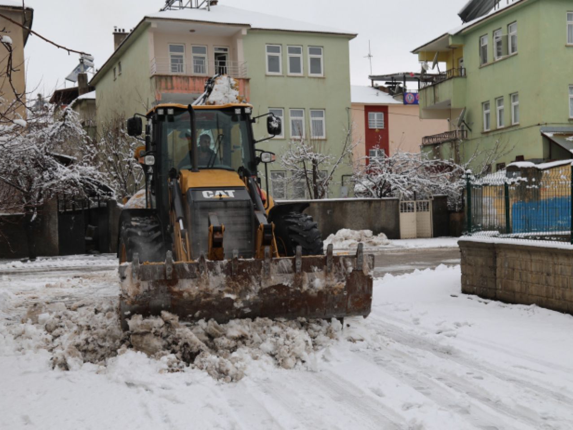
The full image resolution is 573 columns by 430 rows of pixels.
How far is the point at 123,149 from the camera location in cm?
2654

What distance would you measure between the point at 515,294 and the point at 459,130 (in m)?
25.4

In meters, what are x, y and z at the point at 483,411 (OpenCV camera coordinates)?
(1.47, 1.47, 5.07)

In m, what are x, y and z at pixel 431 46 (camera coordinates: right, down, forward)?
(7.65, -8.90, 35.82)

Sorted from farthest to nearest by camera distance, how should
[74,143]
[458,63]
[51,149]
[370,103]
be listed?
[370,103]
[458,63]
[74,143]
[51,149]

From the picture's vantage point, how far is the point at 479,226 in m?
10.7

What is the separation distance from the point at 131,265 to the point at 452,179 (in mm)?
24293

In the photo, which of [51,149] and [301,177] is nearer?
[51,149]

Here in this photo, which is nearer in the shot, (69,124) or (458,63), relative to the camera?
(69,124)

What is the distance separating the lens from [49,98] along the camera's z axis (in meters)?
19.3

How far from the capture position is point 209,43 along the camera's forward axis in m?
31.9

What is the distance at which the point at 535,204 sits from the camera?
33.2 feet

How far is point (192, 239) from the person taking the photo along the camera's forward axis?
7.97 m

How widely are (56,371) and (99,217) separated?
53.4 ft

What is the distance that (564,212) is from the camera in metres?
9.53

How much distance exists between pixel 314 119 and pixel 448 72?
26.5ft

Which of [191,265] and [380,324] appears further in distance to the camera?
[380,324]

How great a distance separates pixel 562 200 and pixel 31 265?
13.6 metres

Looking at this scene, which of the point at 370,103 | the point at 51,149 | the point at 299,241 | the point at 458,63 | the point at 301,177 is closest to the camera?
the point at 299,241

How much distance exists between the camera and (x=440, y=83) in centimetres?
3442

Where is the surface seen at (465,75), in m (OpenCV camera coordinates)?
(8.78, -6.83, 33.34)

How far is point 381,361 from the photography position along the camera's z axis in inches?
259

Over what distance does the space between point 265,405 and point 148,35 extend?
27.2m
